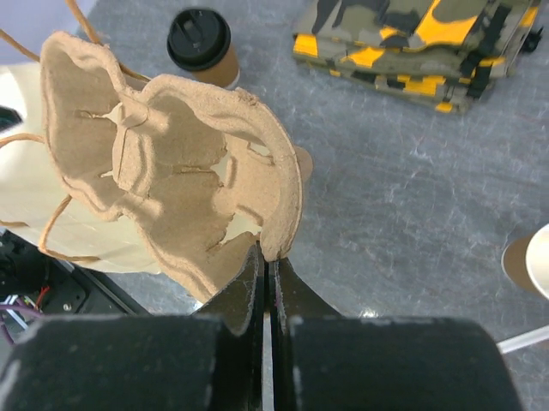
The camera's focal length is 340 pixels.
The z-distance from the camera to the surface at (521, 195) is forty-two centimetres.
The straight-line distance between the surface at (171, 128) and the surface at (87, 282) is forty-six centimetres.
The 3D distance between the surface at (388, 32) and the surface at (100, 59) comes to forty centimetres.
